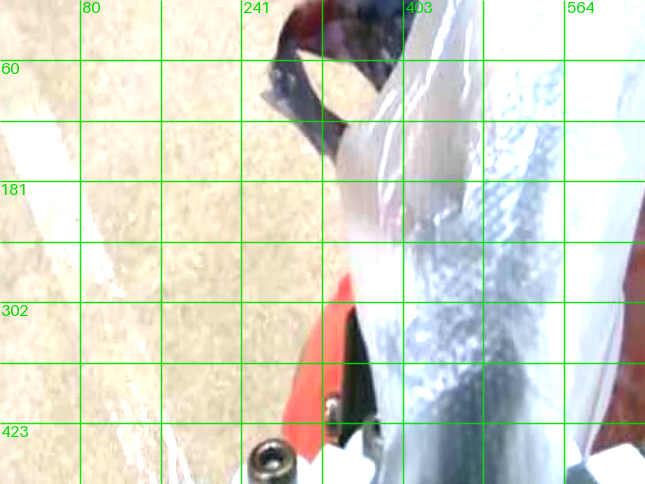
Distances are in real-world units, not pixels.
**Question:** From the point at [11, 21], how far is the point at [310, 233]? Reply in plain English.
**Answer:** About 0.33 m apart.

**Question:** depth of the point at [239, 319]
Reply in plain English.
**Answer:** Estimated at 0.52 m.

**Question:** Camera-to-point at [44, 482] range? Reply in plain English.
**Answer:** The point at [44, 482] sits about 0.43 m away.

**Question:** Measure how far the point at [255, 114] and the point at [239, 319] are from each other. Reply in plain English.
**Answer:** They're about 0.18 m apart.

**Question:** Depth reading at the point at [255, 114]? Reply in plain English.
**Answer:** About 0.61 m from the camera.

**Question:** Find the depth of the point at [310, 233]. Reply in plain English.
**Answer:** Roughly 0.57 m.

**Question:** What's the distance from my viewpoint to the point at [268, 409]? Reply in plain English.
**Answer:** Depth: 0.49 m.

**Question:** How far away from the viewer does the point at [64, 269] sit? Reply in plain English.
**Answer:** 0.50 m from the camera.

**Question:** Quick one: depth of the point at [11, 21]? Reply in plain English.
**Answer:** Looks like 0.58 m.

